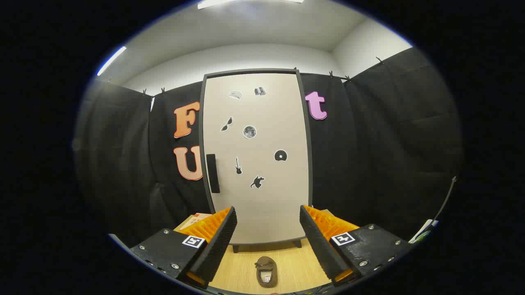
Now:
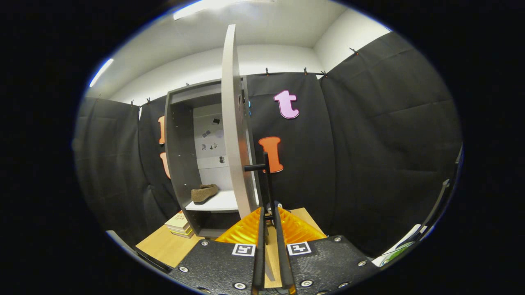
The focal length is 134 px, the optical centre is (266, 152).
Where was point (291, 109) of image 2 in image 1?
[320, 110]
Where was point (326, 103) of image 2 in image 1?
[351, 107]
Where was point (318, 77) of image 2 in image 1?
[342, 81]
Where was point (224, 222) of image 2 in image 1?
hidden
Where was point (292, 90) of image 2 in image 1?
[320, 92]
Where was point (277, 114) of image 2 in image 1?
[307, 114]
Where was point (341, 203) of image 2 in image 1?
[360, 205]
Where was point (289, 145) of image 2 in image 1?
[317, 146]
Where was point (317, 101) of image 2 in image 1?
[343, 104]
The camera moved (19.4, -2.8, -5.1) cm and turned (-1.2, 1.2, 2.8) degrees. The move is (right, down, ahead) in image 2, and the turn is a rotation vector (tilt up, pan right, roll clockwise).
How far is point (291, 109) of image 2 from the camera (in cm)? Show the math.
Match in image 1: (320, 110)
Lens distortion: too large to triangulate
Estimated depth ≈ 104.0 cm
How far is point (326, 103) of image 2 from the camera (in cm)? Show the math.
Match in image 1: (351, 107)
Lens distortion: too large to triangulate
Estimated depth ≈ 106.8 cm
